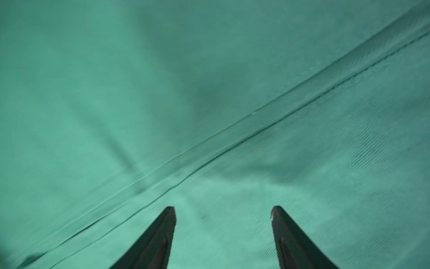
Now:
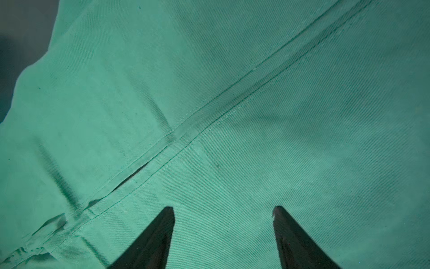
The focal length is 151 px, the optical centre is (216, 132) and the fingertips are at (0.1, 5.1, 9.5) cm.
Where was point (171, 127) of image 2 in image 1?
[142, 174]
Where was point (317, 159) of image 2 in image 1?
[319, 211]
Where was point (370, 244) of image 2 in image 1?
out of view
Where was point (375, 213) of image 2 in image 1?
[372, 264]
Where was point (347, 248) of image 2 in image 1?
out of view
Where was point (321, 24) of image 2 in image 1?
[341, 68]
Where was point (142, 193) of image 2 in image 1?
[104, 246]
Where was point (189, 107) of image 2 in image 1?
[167, 151]
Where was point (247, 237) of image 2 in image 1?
out of view
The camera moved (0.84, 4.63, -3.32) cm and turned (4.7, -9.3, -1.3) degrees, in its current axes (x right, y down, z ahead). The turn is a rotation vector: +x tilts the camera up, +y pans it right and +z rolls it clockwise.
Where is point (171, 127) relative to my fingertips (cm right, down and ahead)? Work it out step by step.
Same point in image 1: (142, 174)
Lens distortion: small
Corrected for the turn = (142, 174) rotated by (-4.7, 9.3, 1.3) degrees = (168, 183)
Shift in y = 183 - 127 = 56 px
Pixels from centre = 183 - 132 = 51 px
Depth = (focal length × move down - pixels from centre × move ahead) / shift = (151 × 4.63 - 51 × (-3.32)) / 56 = (699.13 - (-169.32)) / 56 = 868.45 / 56 = 15.5 cm
Right of the camera = (x - centre x) × depth / focal length = (171 - 216) × 15.5 / 151 = -4.6 cm
Down from the camera = (y - centre y) × depth / focal length = (127 - 132) × 15.5 / 151 = -0.5 cm
From the fingertips = (right, down, depth) - fingertips = (-4.6, -0.5, 15.5) - (0.1, 5.1, 9.5) = (-4.7, -5.6, 6.0) cm
Would the fingertips close on that exact spot? no
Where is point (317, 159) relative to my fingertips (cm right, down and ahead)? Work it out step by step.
Same point in image 1: (319, 211)
Lens distortion: small
Corrected for the turn = (319, 211) rotated by (-4.7, 9.3, 1.3) degrees = (365, 244)
Shift in y = 244 - 159 = 85 px
Pixels from centre = 244 - 132 = 112 px
Depth = (focal length × move down - pixels from centre × move ahead) / shift = (151 × 4.63 - 112 × (-3.32)) / 85 = (699.13 - (-371.84)) / 85 = 1070.97 / 85 = 12.6 cm
Right of the camera ≈ 8.5 cm
Down from the camera ≈ 2.1 cm
From the fingertips = (right, down, depth) - fingertips = (8.5, 2.1, 12.6) - (0.1, 5.1, 9.5) = (8.4, -3.0, 3.1) cm
Would the fingertips close on that exact spot? no
